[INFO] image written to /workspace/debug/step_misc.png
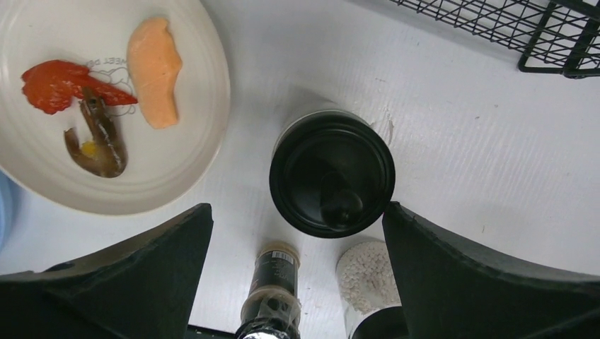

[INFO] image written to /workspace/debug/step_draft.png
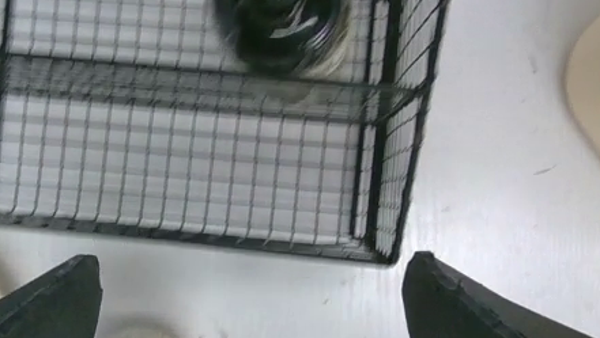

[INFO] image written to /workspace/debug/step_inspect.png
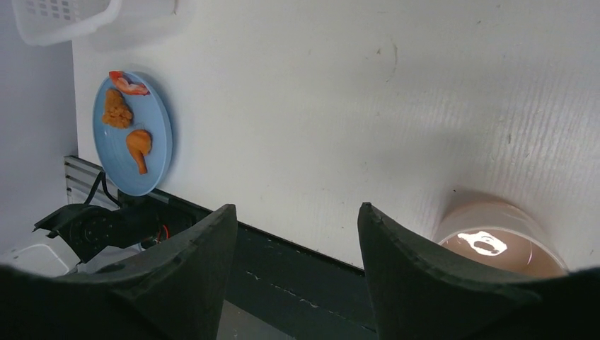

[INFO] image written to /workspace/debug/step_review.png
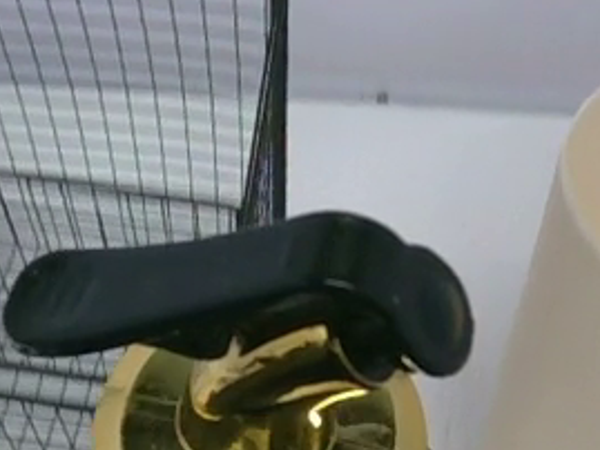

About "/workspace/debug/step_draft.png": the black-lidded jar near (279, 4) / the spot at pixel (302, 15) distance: 0.010 metres.
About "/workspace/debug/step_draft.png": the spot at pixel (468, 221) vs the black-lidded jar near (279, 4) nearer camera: The black-lidded jar near (279, 4).
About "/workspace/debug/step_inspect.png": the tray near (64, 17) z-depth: 0.483 metres.
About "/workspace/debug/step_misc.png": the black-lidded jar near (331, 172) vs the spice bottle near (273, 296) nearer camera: The black-lidded jar.
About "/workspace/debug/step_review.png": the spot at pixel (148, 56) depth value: 0.661 metres.
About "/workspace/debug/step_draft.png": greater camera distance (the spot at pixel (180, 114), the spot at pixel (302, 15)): The spot at pixel (180, 114).
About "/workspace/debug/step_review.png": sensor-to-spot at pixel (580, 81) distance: 0.676 metres.
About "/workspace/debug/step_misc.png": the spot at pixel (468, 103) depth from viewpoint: 0.243 metres.
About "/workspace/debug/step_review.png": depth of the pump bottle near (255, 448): 0.108 metres.
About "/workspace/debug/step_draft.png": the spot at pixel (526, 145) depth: 0.384 metres.
